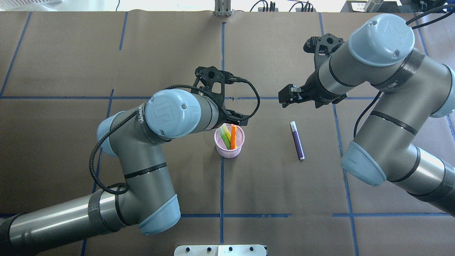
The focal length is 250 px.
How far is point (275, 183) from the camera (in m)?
0.79
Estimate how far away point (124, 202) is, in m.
0.42
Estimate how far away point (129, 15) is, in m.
1.02
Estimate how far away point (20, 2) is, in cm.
114.1
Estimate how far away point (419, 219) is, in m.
0.76
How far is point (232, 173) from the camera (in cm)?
79.9
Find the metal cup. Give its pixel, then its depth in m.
(371, 6), 1.075 m
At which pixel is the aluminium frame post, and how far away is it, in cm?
(222, 8), 99.2 cm
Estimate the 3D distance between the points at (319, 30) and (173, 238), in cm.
93.7
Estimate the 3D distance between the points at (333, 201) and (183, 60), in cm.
72.0
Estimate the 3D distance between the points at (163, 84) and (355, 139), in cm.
69.5
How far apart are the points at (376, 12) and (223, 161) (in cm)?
90.2
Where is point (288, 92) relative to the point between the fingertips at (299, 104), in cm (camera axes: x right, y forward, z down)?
-5.4, -10.4, -1.7
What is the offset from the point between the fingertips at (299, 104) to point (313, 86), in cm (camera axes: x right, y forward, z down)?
-1.6, -15.3, -2.2
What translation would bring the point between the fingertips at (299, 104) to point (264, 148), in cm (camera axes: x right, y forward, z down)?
-7.1, 16.8, 13.2
